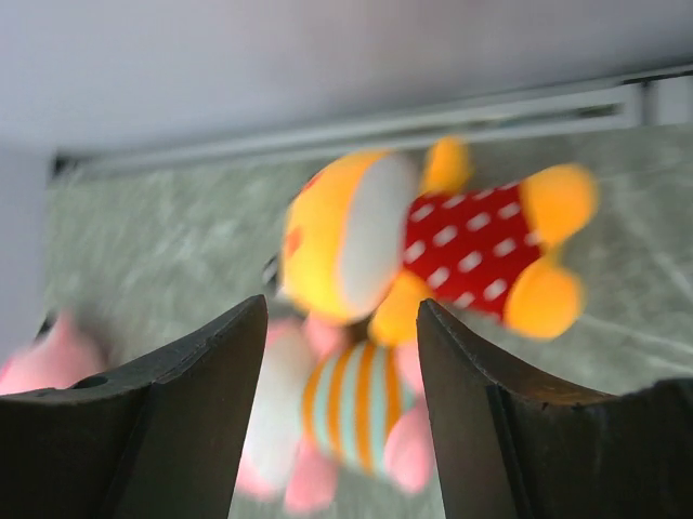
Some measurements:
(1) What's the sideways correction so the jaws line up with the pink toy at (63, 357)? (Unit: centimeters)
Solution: 27.8 cm left
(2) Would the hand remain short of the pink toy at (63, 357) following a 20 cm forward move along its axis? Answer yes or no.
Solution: no
